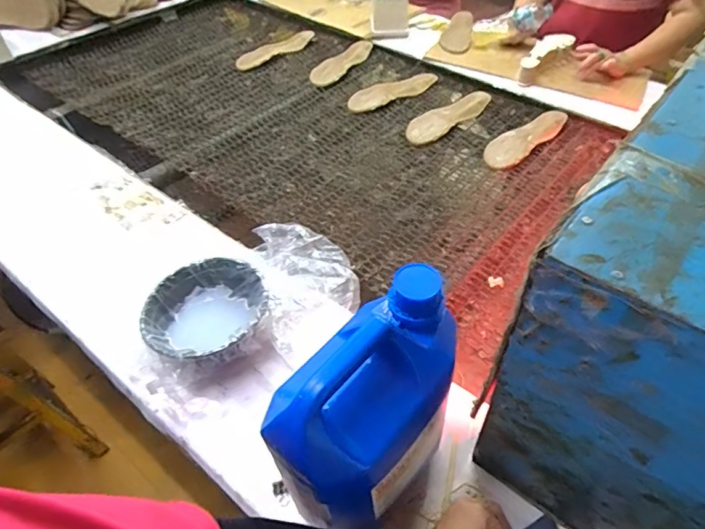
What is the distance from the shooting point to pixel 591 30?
1.267m

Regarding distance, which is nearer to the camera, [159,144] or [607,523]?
[607,523]

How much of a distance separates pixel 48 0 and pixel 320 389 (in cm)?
147.2

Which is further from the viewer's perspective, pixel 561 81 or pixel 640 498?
pixel 561 81

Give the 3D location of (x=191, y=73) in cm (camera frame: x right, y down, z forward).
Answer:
(-43.8, -52.3, 134.6)

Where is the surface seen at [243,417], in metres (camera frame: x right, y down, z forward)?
(-0.143, 0.203, 0.648)

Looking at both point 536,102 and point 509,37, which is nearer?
point 536,102

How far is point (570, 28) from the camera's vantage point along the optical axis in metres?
1.292

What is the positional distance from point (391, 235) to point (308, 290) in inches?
9.43

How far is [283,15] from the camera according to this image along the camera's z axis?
1591 mm

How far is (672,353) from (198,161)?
0.962 meters

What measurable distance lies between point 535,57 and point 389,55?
1.353 feet

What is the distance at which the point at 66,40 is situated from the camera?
1342 mm

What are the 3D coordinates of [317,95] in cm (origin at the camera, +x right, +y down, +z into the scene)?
(-8.6, -43.0, 122.5)

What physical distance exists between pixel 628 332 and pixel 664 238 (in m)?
0.074

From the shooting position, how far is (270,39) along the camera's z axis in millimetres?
1481

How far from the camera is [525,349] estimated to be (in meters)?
0.376

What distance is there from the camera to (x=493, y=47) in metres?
1.302

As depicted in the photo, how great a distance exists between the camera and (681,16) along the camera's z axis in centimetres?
111.8

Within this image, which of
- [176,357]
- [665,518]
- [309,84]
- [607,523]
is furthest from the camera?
[309,84]

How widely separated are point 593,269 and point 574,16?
4.180 ft

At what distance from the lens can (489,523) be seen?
458mm

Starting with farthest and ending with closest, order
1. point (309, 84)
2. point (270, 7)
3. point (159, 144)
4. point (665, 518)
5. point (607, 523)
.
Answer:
point (270, 7) → point (309, 84) → point (159, 144) → point (607, 523) → point (665, 518)
